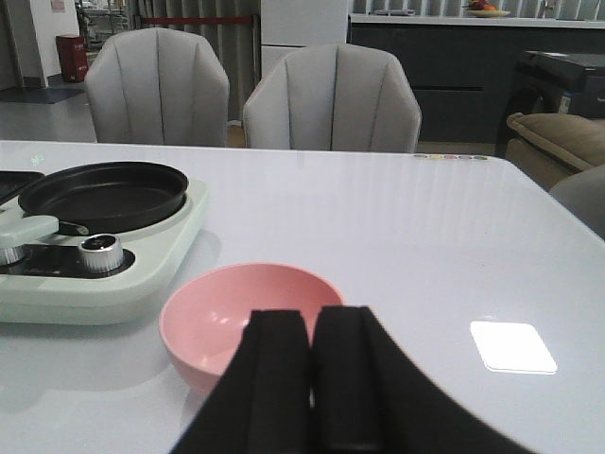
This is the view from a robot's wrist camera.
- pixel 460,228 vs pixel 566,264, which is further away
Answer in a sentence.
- Measured from the camera, the farther of pixel 460,228 and pixel 566,264 is pixel 460,228.
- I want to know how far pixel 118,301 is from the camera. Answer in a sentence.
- The camera's distance to pixel 118,301 comes out to 35.9 centimetres.
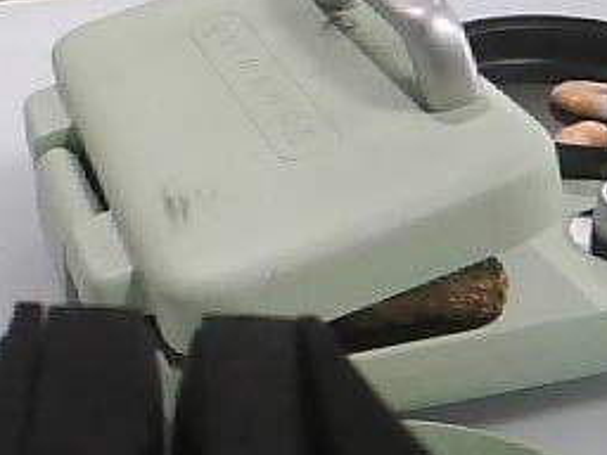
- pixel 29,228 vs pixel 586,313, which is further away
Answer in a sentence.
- Measured from the camera, the farther of pixel 29,228 and pixel 586,313 is pixel 29,228.
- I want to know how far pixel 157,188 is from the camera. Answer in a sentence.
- The camera's distance to pixel 157,188 comes out to 46.5 centimetres.
